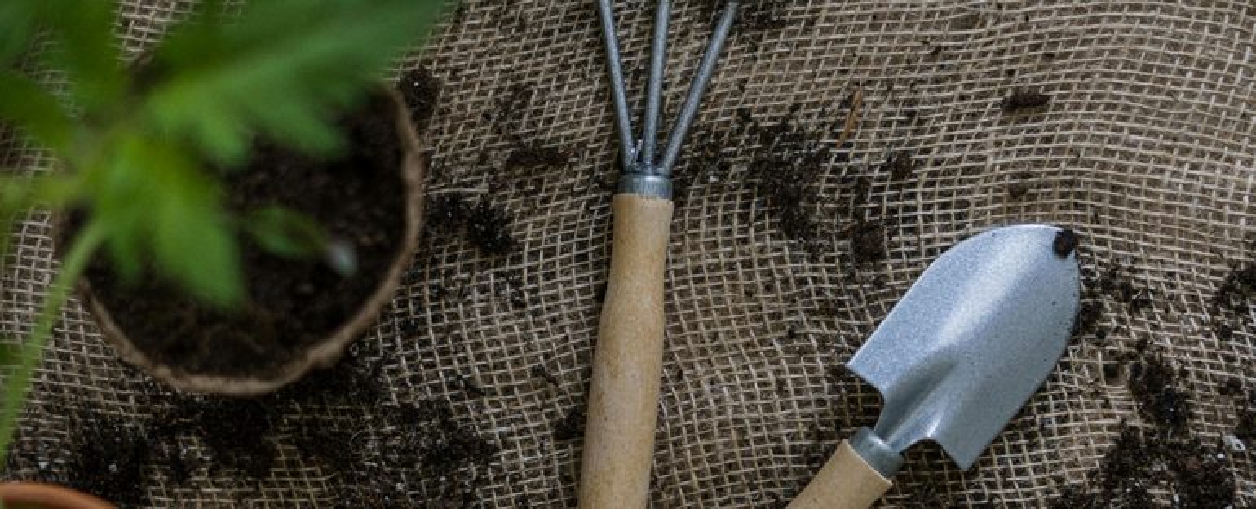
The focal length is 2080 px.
the pot filled with soil at (284, 286) / the green plant leaf at (167, 219) distance = 118 millimetres
nearer to lens (the silver metal scoop at (971, 343) / the green plant leaf at (167, 219)) = the green plant leaf
pixel (1121, 395) depth from viewpoint = 630 millimetres
the pot filled with soil at (284, 286) depth from viewpoint = 553 millimetres
camera-to-pixel (718, 258) distance = 636 millimetres
pixel (1219, 438)–the silver metal scoop at (971, 343) distance = 82 millimetres
pixel (875, 7) distance from lens = 638 millimetres
pixel (1219, 438) distance from viewpoint = 629 millimetres
